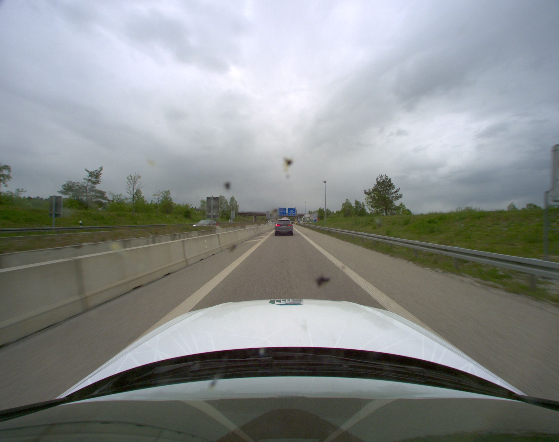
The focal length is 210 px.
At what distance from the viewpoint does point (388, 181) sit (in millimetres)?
35880

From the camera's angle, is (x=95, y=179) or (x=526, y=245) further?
(x=95, y=179)

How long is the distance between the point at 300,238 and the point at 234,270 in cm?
1188

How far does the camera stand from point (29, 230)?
15.9 m

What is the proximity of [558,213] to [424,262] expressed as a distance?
9118 millimetres

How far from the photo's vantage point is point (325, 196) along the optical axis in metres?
49.6

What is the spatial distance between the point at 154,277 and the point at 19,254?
9.69ft

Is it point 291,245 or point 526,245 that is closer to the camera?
point 526,245

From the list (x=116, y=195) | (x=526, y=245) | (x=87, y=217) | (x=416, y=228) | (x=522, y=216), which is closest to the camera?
(x=526, y=245)

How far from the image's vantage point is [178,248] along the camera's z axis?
6.75 metres

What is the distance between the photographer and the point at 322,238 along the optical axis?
18000 mm

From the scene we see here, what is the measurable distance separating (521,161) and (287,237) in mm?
15288

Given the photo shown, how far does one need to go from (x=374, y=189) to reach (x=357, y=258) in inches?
1226

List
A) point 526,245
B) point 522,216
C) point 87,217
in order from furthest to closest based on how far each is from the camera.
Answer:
point 87,217, point 522,216, point 526,245

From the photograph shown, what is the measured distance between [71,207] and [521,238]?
47.3 m

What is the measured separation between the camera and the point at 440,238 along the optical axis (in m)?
12.7

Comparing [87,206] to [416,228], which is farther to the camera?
[87,206]

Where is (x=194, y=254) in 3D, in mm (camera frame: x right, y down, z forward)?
(-3310, 1266, 7813)

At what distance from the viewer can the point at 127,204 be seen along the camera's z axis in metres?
49.7

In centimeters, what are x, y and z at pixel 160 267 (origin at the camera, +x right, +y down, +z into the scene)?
(-337, 129, 573)

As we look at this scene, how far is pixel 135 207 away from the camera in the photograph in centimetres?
4978

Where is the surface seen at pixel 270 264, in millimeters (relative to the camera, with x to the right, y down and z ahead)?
(-464, 1537, 7356)

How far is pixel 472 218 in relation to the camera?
1416 cm
